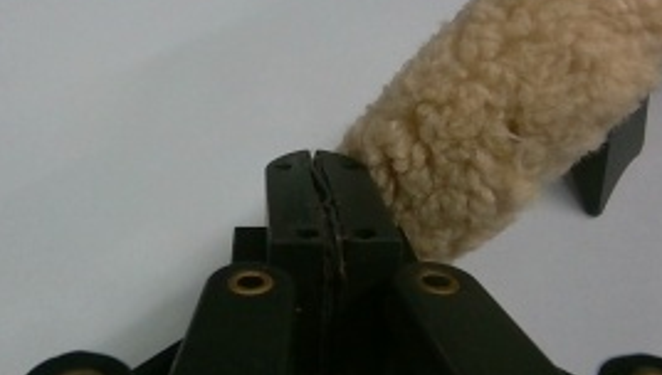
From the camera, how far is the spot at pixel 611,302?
I'd estimate 193 mm.

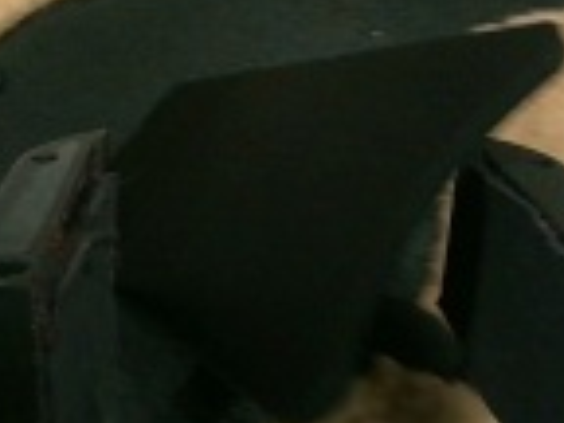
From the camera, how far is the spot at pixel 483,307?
I'd estimate 96 mm.

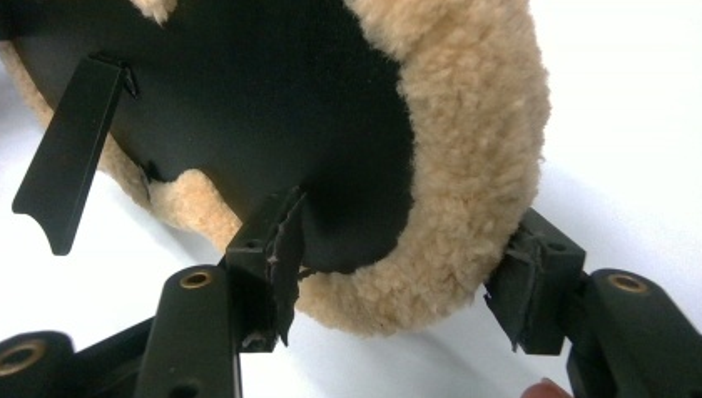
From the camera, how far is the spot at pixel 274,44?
I'd estimate 81 mm.

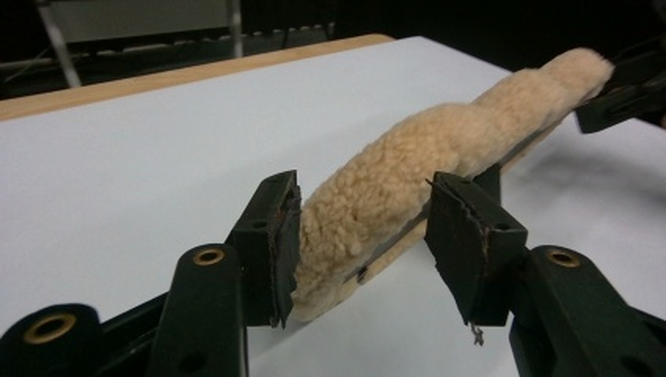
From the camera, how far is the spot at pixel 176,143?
I'd estimate 306 mm.

